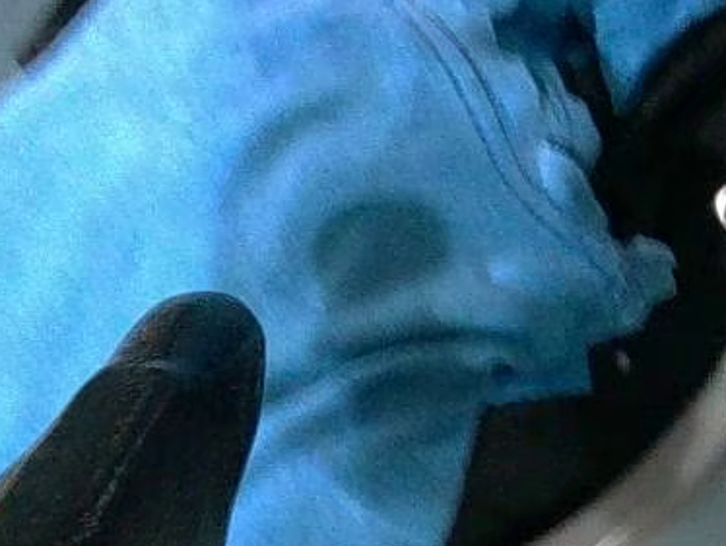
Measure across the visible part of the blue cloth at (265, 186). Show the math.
True size ≈ 15.2 cm
Edges: (65, 39), (545, 393)
Size in the image = √((545 − 65)² + (393 − 39)²) = 596 px
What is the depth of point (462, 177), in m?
0.183
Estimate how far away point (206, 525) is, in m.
0.083
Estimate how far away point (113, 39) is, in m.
0.194
